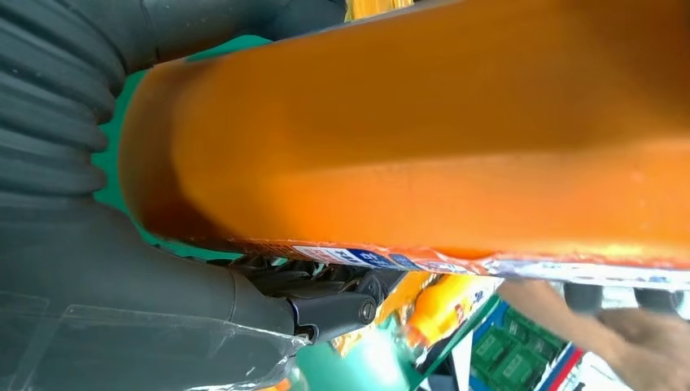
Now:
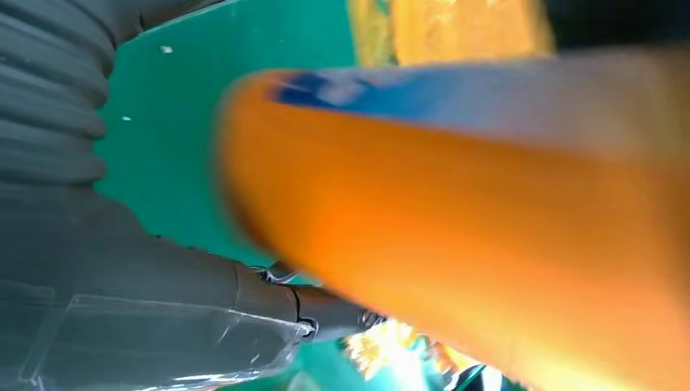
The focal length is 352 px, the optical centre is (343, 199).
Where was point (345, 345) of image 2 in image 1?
hidden
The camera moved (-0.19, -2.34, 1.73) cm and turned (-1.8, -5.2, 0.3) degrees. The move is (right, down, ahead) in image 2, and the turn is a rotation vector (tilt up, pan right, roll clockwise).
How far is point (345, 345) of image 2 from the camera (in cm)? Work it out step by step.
In image 1: hidden, so can't triangulate
Depth ≈ 42.4 cm
